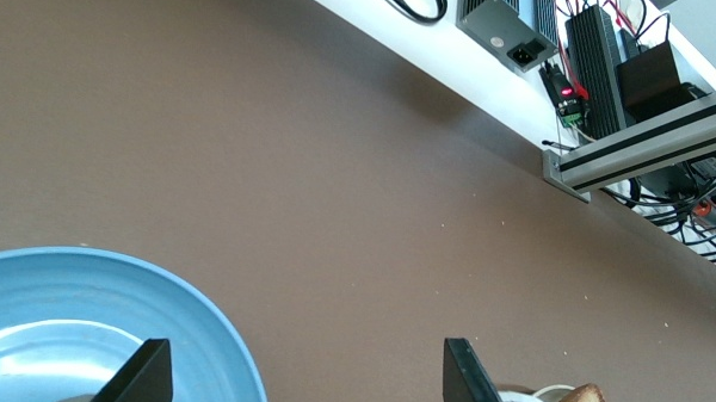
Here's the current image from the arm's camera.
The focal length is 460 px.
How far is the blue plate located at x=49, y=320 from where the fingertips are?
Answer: around 13.1 centimeters
